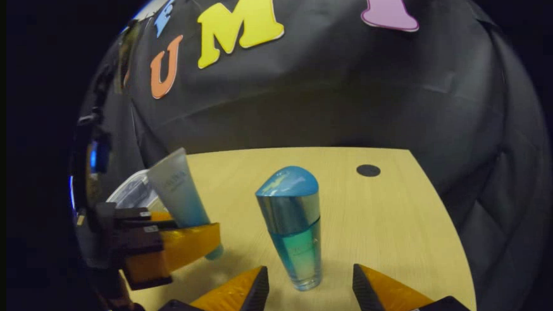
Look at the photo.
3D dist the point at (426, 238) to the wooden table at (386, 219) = 8 cm
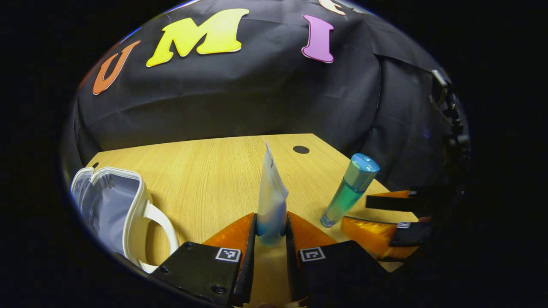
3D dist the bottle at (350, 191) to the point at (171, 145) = 51 cm
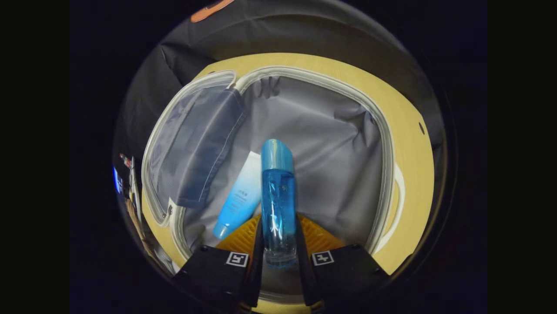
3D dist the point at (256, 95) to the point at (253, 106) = 2 cm
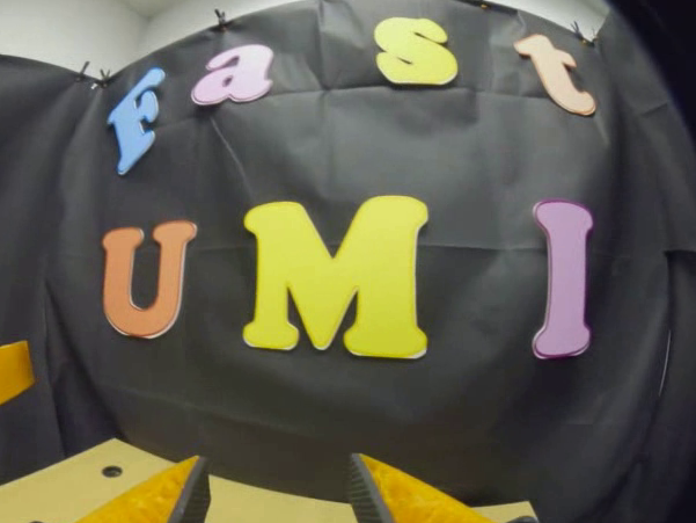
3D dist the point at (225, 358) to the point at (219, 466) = 30 cm
